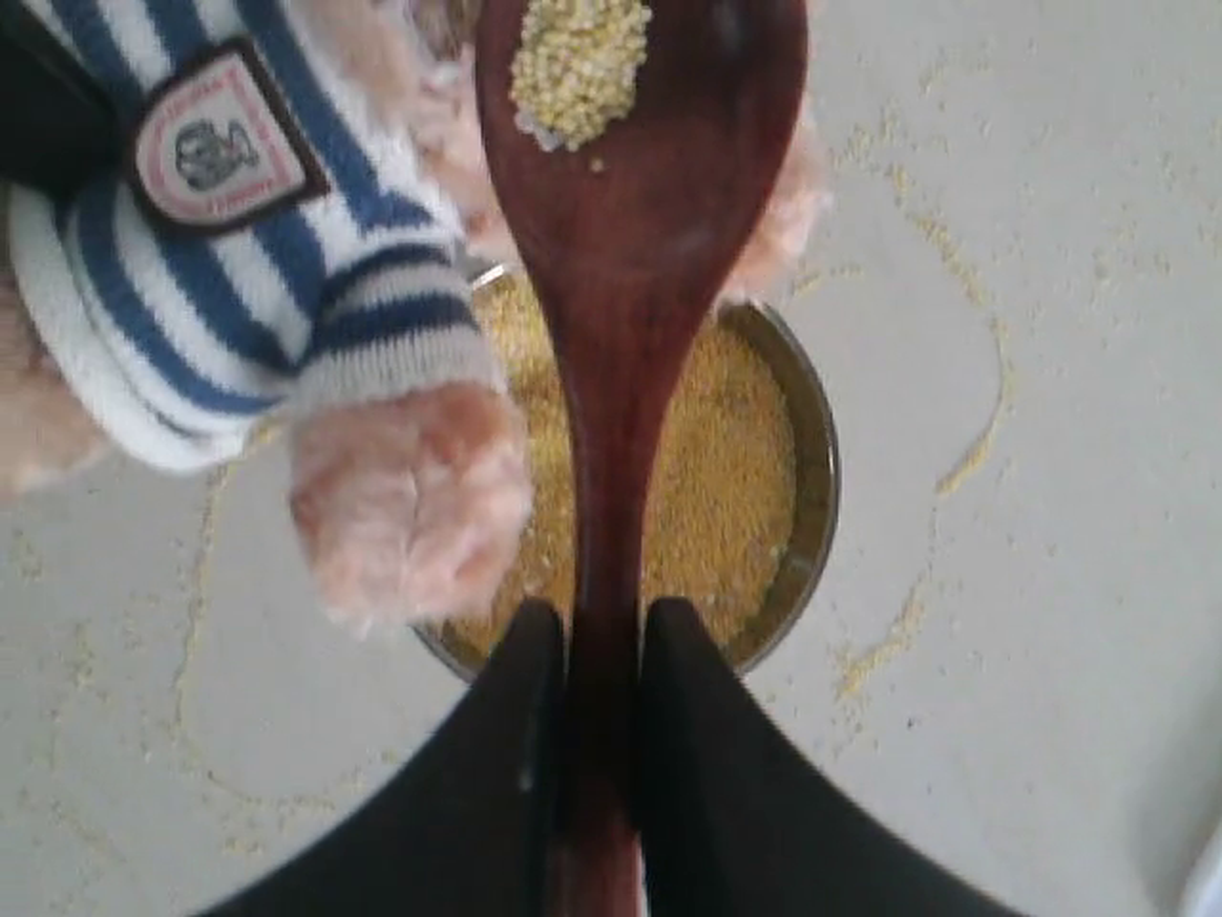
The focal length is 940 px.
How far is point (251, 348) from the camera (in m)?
0.20
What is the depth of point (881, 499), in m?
0.34
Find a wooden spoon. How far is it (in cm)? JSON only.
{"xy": [634, 224], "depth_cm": 10.4}
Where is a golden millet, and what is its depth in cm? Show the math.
Position in the image: (579, 58)
Edges: (512, 68), (634, 77)
Size in the image = √((634 - 512)² + (77 - 68)²) = 122 px
True size ≈ 1.3 cm
Depth = focal length × true size / size in the image = 940 × 1.3 / 122 = 10.0 cm
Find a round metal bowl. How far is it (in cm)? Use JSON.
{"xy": [766, 333], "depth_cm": 28.2}
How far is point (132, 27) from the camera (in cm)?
17.9
